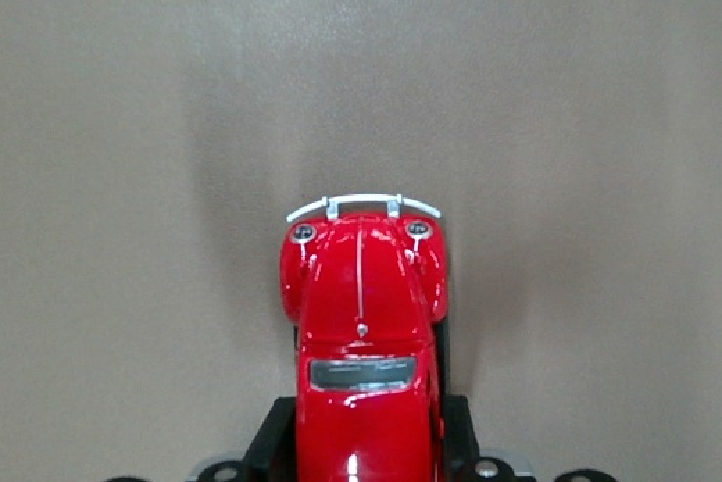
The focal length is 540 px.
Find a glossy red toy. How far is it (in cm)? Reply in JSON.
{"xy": [363, 272], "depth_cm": 14.0}
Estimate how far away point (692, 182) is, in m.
0.159
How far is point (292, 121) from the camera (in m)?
0.156
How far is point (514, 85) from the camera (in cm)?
15.5
